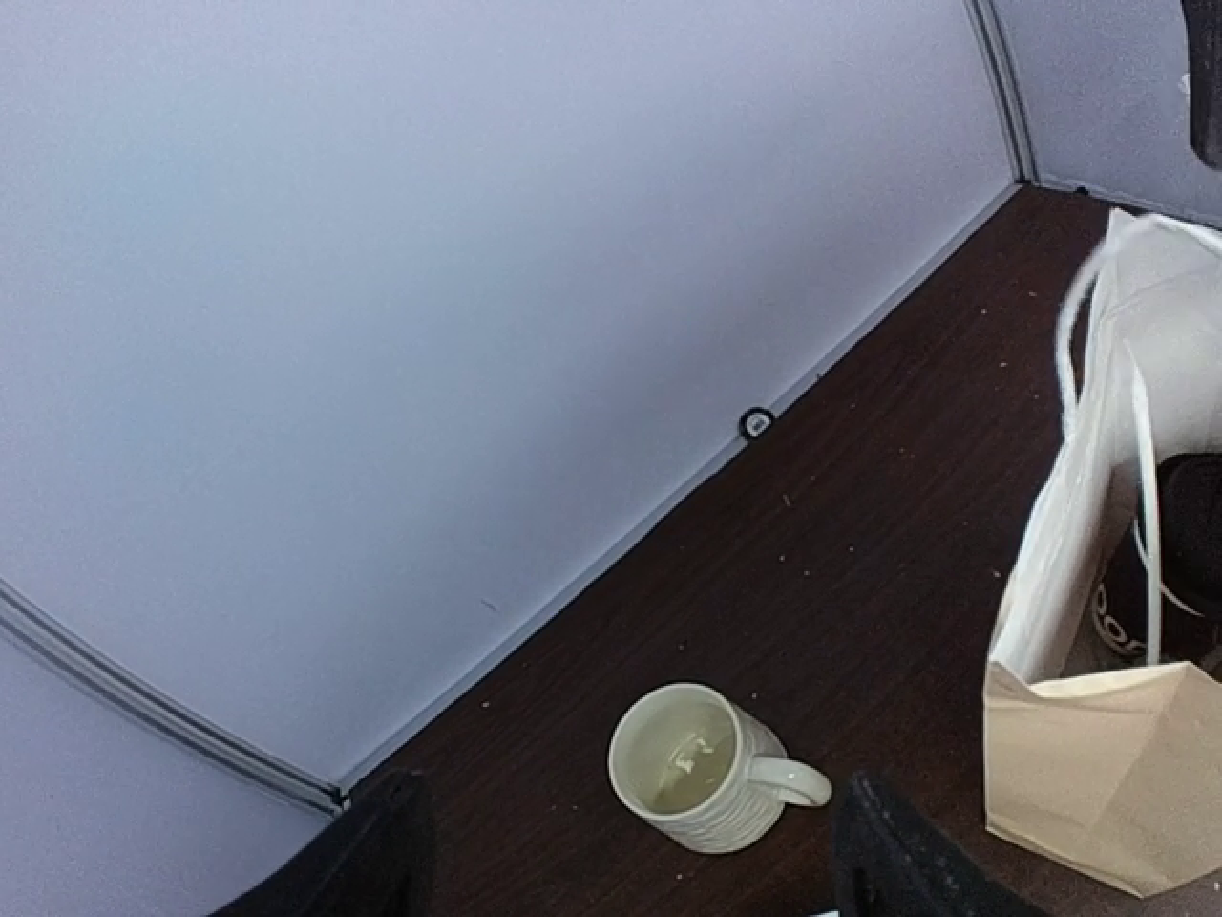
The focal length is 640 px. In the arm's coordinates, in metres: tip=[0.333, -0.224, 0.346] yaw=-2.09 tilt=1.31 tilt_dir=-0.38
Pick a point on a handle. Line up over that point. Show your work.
Handle: pixel (799, 784)
Going straight down, the gripper lands: below the picture
Gap right in the picture ≈ -0.036 m
Gap up in the picture ≈ 0.098 m
Picture right, in the arm's axes = (cos(yaw), sin(yaw)) = (cos(-2.09), sin(-2.09)) = (-0.496, -0.868)
Picture up, in the arm's axes = (-sin(yaw), cos(yaw)) = (0.868, -0.496)
Move = gap right × picture right + gap up × picture up = -0.036 × (-0.496, -0.868) + 0.098 × (0.868, -0.496) = (0.103, -0.017) m
Goal = tip + move = (0.333, -0.224) + (0.103, -0.017) = (0.436, -0.241) m
Length of the move = √(0.103² + (-0.017)²) = 0.104 m
Lined up already (within 0.02 m)? 0.104 ≥ 0.02, so no
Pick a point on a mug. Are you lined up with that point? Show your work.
Mug: pixel (697, 768)
Going straight down, the gripper lands: below the picture
Gap right in the picture ≈ -0.119 m
Gap up in the picture ≈ 0.146 m
Picture right, in the arm's axes = (cos(yaw), sin(yaw)) = (cos(-2.09), sin(-2.09)) = (-0.496, -0.868)
Picture up, in the arm's axes = (-sin(yaw), cos(yaw)) = (0.868, -0.496)
Move = gap right × picture right + gap up × picture up = -0.119 × (-0.496, -0.868) + 0.146 × (0.868, -0.496) = (0.186, 0.031) m
Goal = tip + move = (0.333, -0.224) + (0.186, 0.031) = (0.519, -0.193) m
Length of the move = √(0.186² + 0.031²) = 0.189 m
Lined up (within 0.02 m)? 0.189 ≥ 0.02, so no
